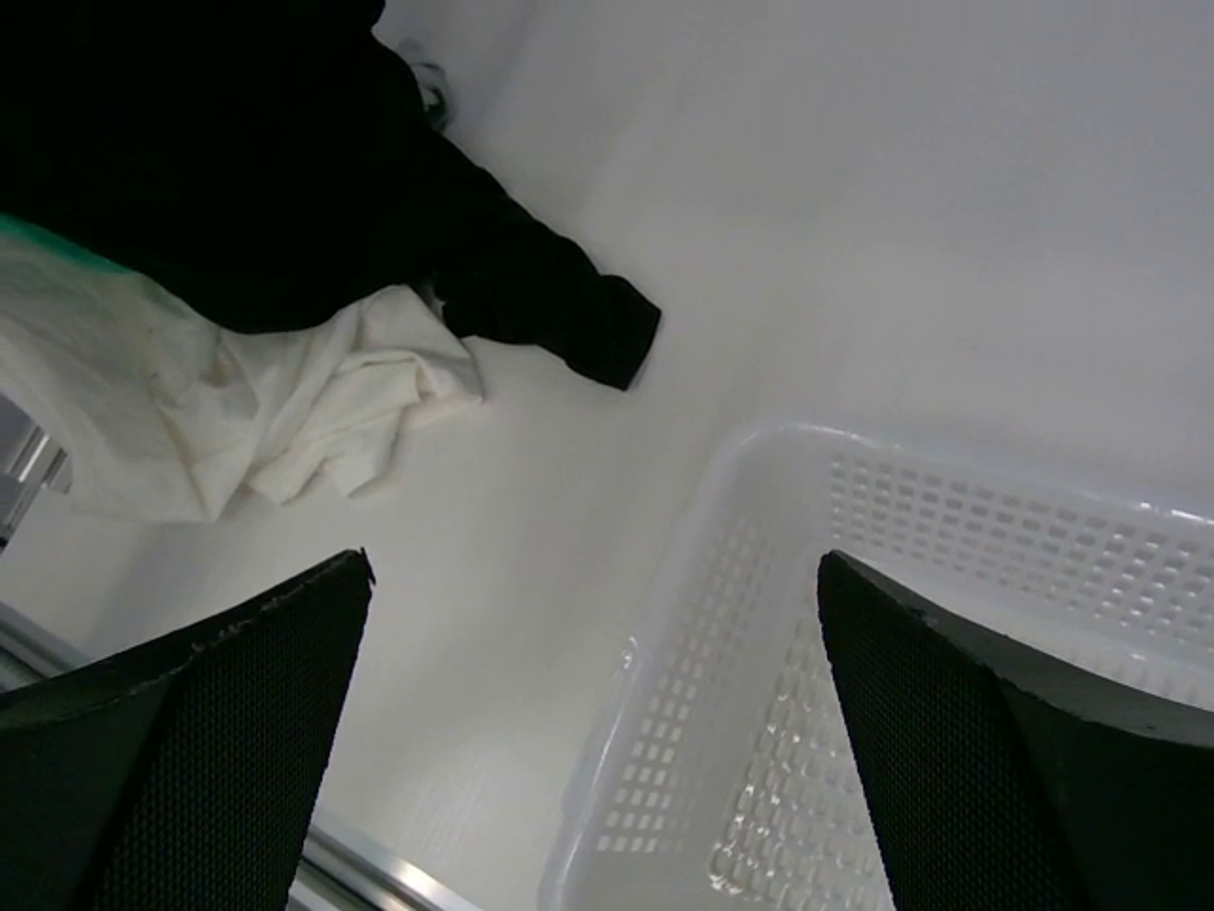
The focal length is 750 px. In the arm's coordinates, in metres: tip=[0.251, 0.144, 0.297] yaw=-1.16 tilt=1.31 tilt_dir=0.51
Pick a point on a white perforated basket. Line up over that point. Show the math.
White perforated basket: at (714, 798)
Spot straight below the gripper: (775, 707)
Gap right in the picture: about -0.033 m
Gap up in the picture: about -0.044 m
Picture right, in the arm's axes = (cos(yaw), sin(yaw)) = (cos(-1.16), sin(-1.16)) = (0.399, -0.917)
Picture up, in the arm's axes = (-sin(yaw), cos(yaw)) = (0.917, 0.399)
Move = gap right * picture right + gap up * picture up = -0.033 * (0.399, -0.917) + (-0.044) * (0.917, 0.399) = (-0.054, 0.013) m
Goal = tip + move = (0.251, 0.144) + (-0.054, 0.013) = (0.197, 0.157) m
Distance to move = sqrt((-0.054)^2 + 0.013^2) = 0.056 m
Lined up before the move (within 0.02 m)? 0.056 >= 0.02, so no
